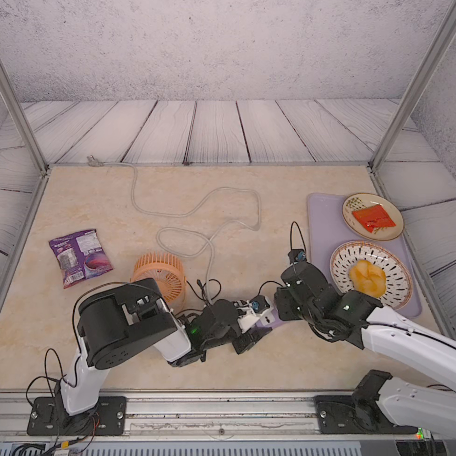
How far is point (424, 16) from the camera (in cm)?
89.1
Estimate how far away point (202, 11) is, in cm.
89.0
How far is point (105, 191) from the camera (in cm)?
117.1
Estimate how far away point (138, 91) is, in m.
1.05
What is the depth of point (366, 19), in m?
0.90
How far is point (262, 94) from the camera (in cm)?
106.4
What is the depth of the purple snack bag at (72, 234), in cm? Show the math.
Endpoints: (48, 240), (95, 228)
Real size ≈ 13.3 cm
Size in the image = √((95 − 48)² + (240 − 228)²) = 49 px
Focal length ≈ 350 px
Depth = focal length × real size / size in the image = 350 × 13.3 / 49 = 95.0 cm
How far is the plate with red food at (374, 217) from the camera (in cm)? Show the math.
Endpoints: (344, 217), (403, 217)
Real size ≈ 17.1 cm
Size in the image = 403 − 344 = 59 px
Depth = focal length × real size / size in the image = 350 × 17.1 / 59 = 101.4 cm
